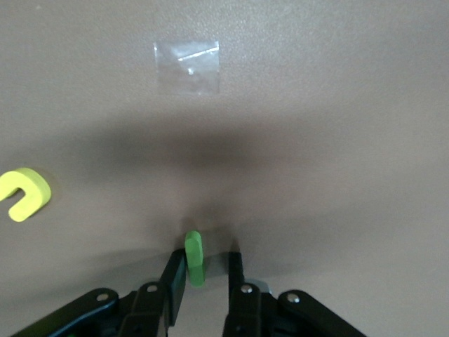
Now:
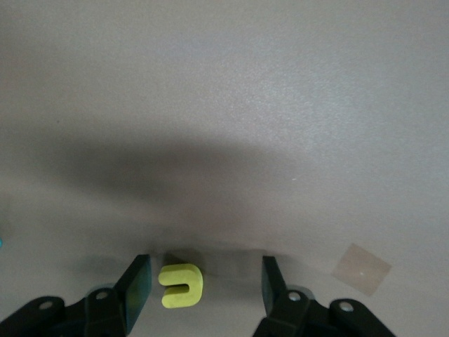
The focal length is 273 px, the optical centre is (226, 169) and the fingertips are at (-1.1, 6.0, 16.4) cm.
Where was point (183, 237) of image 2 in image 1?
out of view
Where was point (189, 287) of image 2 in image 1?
[25, 192]
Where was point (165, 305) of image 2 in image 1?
[14, 216]
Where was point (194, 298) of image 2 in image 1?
[33, 204]
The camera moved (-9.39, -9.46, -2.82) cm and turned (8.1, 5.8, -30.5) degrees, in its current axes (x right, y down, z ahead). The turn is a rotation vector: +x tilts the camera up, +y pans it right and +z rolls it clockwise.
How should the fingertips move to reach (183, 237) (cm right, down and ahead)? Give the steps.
Same point in image 1: out of view, so can't triangulate
Estimated depth ~ 16.1 cm
Right of the camera = (x - centre x) * depth / focal length = (183 - 226) * 16.1 / 273 = -2.5 cm
Down from the camera = (y - centre y) * depth / focal length = (237 - 169) * 16.1 / 273 = 4.0 cm
From the fingertips = (right, down, depth) - fingertips = (-2.5, 4.0, 16.1) - (-1.1, 6.0, 16.4) = (-1.4, -2.0, -0.3) cm
Would the fingertips close on that exact spot? no
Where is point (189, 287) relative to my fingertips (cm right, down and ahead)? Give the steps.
Same point in image 1: (25, 192)
Lens distortion: small
With the camera's turn undone = (25, 192) rotated by (-8.1, -5.8, 30.5) degrees = (-11, 111)
Disparity in x = -11 - 189 = -200 px
Pixels from centre = -11 - 226 = -237 px
Depth = (focal length * move right - pixels from centre * move ahead) / disparity = (273 * (-9.39) - (-237) * (-2.82)) / (-200) = (-2563.47 - 668.34) / (-200) = -3231.81 / (-200) = 16.2 cm
Right of the camera = (x - centre x) * depth / focal length = (189 - 226) * 16.2 / 273 = -2.2 cm
Down from the camera = (y - centre y) * depth / focal length = (287 - 169) * 16.2 / 273 = 7.0 cm
From the fingertips = (right, down, depth) - fingertips = (-2.2, 7.0, 16.2) - (-1.1, 6.0, 16.4) = (-1.1, 1.0, -0.2) cm
Would the fingertips close on that exact spot? yes
